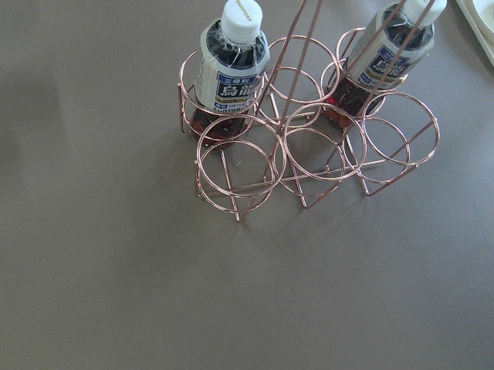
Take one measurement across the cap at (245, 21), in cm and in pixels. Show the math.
Real size ≈ 3.1 cm
Edge pixels: (221, 21), (261, 21)
Size in pixels = 261 - 221 = 40 px
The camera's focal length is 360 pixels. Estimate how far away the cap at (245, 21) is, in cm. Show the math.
Distance = focal length * real size / size in pixels = 360 * 3.1 / 40 = 27.9 cm
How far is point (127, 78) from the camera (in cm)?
48.2
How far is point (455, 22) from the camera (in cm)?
60.1
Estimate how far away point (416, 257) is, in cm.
45.7
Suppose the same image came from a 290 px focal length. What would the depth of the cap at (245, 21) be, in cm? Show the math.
Distance = focal length * real size / size in pixels = 290 * 3.1 / 40 = 22.5 cm
